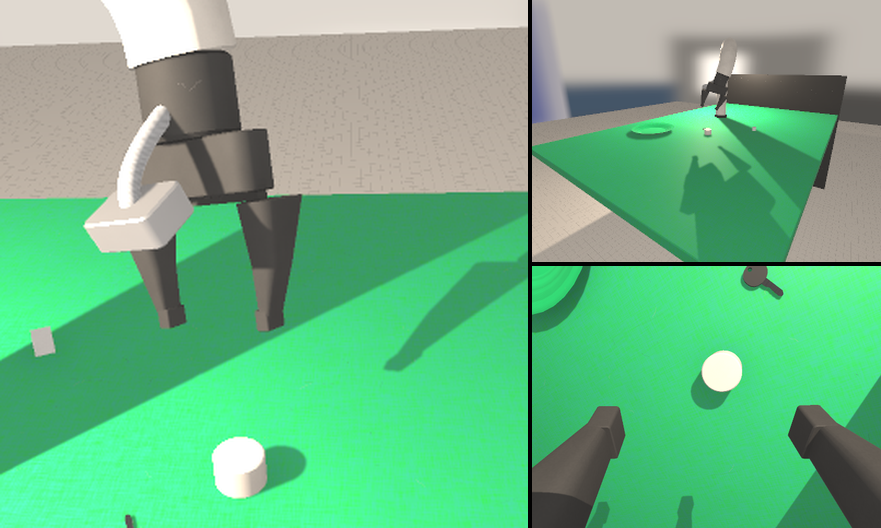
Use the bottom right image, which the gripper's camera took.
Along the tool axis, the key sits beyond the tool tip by 6 inches.
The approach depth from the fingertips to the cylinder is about 4 inches.
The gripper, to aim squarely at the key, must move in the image up.
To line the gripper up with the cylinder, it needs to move 1 inch to the right.
